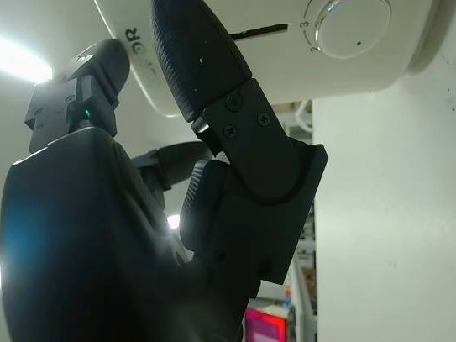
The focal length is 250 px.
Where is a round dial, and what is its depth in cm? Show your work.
Position in the image: (346, 26)
Edges: (316, 29), (387, 29)
Size in pixels = 387 - 316 = 71 px
Real size ≈ 2.9 cm
Depth = focal length × real size / size in pixels = 250 × 2.9 / 71 = 10.2 cm
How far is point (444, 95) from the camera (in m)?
0.117
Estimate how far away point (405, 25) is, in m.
0.110
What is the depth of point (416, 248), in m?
0.149
